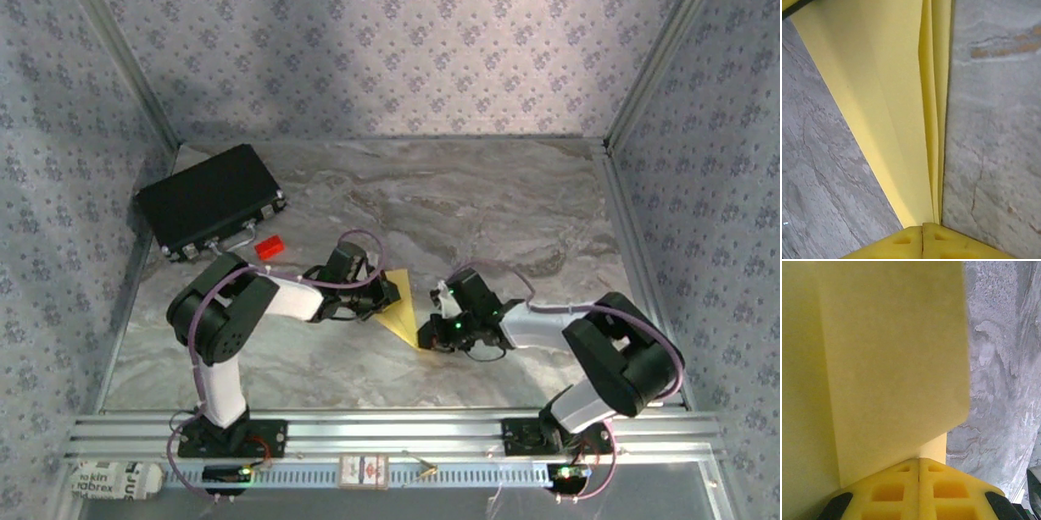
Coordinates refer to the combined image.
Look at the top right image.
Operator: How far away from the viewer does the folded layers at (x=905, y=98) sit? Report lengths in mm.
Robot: 84 millimetres
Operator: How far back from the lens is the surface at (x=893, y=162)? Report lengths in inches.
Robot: 3.8 inches
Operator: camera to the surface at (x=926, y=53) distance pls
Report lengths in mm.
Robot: 74 millimetres
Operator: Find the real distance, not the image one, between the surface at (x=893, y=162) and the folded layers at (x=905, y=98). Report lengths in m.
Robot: 0.026 metres
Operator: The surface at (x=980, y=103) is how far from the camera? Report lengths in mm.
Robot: 70 millimetres
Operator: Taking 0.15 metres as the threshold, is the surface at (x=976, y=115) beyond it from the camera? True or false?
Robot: False
